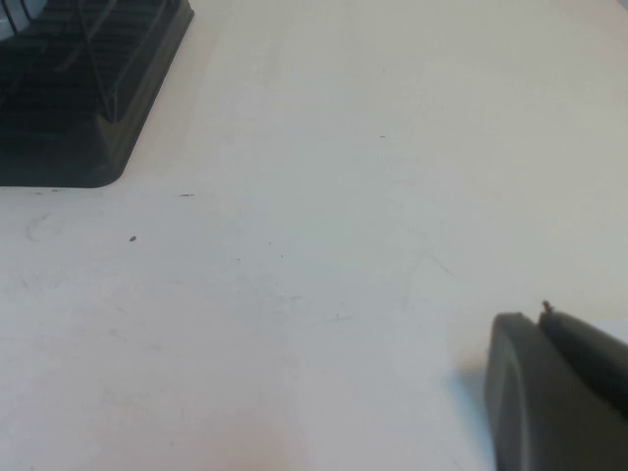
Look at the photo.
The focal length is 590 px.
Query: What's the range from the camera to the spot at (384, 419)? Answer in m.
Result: 0.241 m.
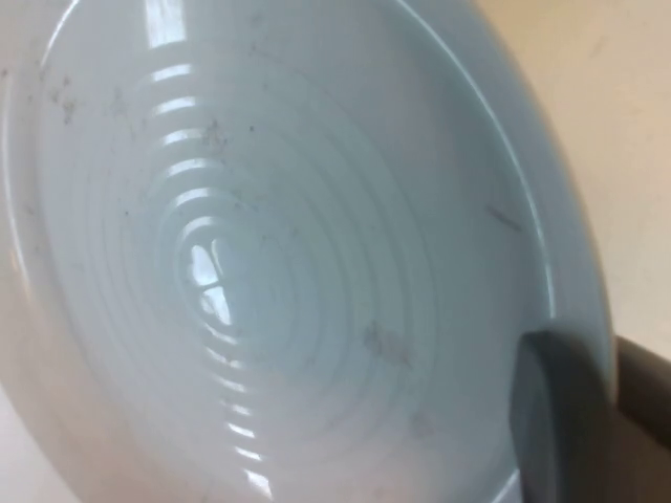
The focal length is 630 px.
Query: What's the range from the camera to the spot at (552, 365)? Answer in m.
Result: 0.100 m.
